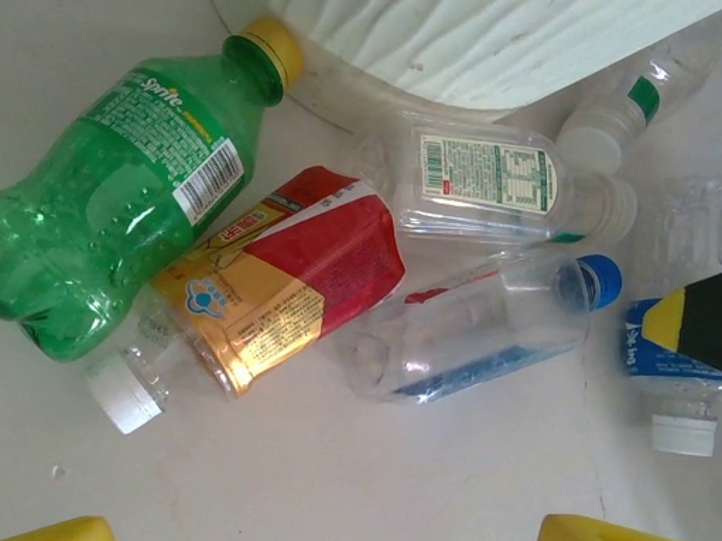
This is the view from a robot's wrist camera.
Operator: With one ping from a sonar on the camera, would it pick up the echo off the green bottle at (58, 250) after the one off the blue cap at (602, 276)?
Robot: no
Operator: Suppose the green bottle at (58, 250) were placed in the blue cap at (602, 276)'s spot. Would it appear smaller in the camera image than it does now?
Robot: yes
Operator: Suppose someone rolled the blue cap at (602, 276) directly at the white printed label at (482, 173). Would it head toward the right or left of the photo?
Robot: left
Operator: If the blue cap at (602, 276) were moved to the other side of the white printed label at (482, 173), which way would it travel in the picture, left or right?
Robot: left
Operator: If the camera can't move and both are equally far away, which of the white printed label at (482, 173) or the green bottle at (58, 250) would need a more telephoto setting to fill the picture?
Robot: the white printed label
